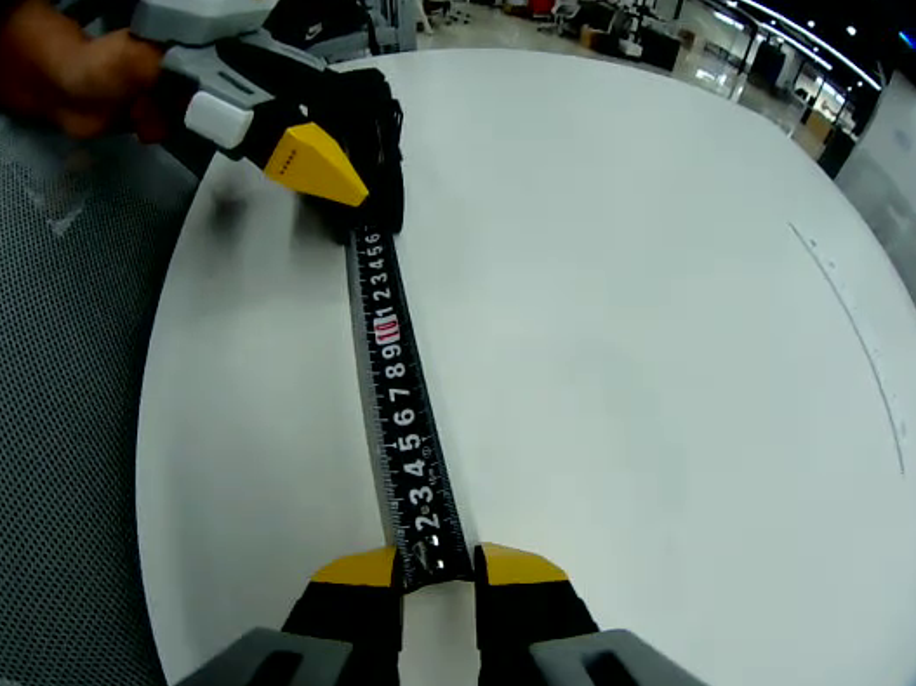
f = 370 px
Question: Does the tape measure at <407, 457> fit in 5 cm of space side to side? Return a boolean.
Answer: True

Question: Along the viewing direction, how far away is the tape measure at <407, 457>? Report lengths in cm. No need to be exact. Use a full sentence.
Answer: In this image, the depth of the tape measure at <407, 457> is roughly 12 cm.

